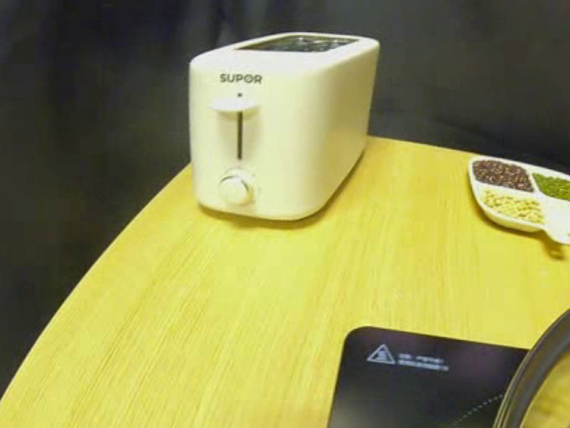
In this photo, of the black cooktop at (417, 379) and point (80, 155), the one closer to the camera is the black cooktop at (417, 379).
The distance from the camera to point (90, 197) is 49.7 centimetres.
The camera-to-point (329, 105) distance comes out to 34.4 centimetres.
